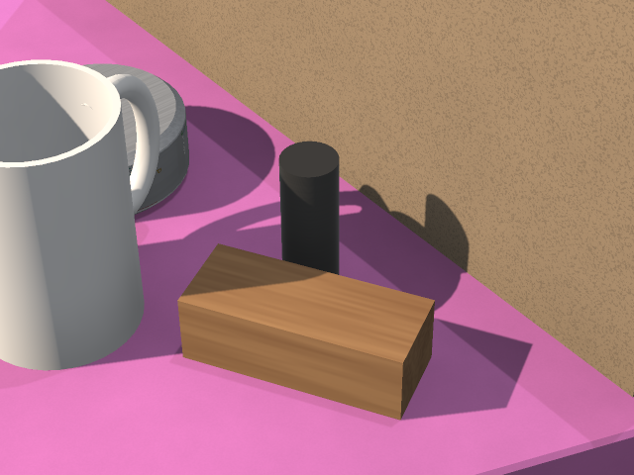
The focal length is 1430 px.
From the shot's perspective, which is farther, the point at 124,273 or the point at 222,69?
the point at 222,69

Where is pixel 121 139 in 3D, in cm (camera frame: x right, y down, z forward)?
(-7.4, -3.7, 54.1)

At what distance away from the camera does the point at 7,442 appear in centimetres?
54.6

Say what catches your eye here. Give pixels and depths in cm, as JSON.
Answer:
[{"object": "block", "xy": [307, 330], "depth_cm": 54.8}]

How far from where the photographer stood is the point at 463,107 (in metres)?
0.572

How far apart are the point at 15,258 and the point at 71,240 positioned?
22mm

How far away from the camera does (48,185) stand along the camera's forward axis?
0.518m

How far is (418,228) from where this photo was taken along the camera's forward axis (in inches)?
25.02

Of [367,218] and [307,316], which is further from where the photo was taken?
[367,218]

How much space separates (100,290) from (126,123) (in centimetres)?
11.2

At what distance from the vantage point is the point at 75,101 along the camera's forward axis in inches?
22.43

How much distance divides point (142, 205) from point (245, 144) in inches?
2.79

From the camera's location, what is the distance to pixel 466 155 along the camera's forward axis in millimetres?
584

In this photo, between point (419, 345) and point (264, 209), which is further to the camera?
point (264, 209)

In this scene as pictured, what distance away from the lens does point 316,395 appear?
56.4 centimetres

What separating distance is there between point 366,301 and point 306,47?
0.144 metres

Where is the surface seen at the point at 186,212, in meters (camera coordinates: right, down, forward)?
(-0.059, -0.011, 0.653)

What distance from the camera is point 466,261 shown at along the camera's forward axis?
61.6 cm
